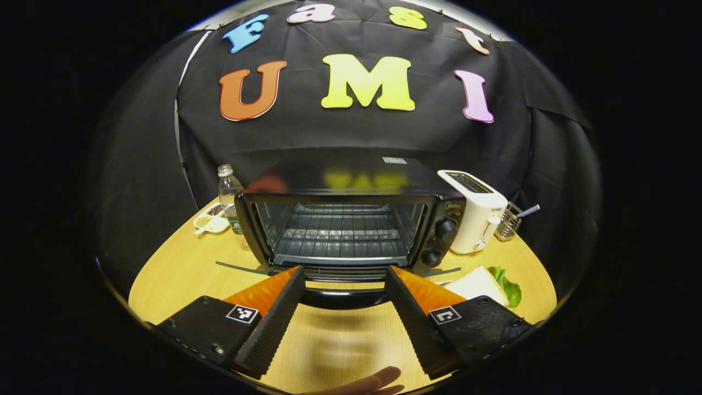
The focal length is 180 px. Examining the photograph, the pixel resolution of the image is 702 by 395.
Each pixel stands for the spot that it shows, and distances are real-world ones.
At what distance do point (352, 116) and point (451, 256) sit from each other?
0.536 m

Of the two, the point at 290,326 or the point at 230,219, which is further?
the point at 230,219

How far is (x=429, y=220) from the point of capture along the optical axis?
0.219m

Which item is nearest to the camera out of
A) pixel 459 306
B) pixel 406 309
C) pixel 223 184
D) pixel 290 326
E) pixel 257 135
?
pixel 459 306

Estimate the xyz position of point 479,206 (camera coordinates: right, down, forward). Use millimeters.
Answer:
(243, 6, 257)

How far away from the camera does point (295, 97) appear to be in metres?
0.473

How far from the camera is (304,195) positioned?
0.652 feet

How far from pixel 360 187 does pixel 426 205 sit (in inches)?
3.61

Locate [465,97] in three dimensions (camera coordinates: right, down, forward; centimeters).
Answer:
(45.1, -45.3, 42.8)

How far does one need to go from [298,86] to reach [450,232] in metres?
0.633

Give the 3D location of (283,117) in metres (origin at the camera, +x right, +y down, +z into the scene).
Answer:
(-0.210, -0.330, 0.503)

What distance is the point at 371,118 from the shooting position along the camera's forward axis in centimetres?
51.3

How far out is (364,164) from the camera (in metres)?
0.308

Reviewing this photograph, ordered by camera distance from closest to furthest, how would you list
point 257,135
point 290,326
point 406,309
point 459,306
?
point 459,306
point 406,309
point 290,326
point 257,135

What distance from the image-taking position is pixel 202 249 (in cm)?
31.6

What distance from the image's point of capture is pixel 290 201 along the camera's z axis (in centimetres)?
20.3

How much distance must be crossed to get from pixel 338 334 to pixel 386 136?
60.3 centimetres

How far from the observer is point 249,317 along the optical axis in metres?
0.061

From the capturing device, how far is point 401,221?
0.323m

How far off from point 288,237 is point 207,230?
0.890 ft

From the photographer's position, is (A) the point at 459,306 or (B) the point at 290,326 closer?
(A) the point at 459,306

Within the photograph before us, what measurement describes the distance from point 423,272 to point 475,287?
12.0cm

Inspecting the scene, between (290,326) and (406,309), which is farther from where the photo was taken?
(290,326)
